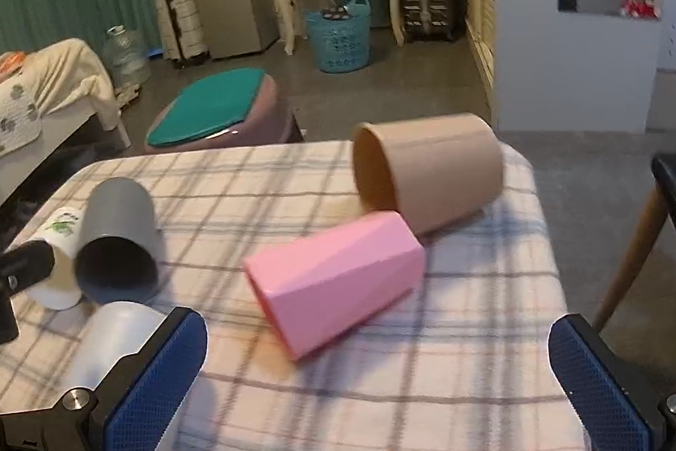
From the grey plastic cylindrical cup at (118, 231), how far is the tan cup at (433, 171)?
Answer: 22.2 cm
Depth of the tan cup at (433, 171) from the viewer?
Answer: 26.0 cm
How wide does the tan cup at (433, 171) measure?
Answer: 7.5 cm
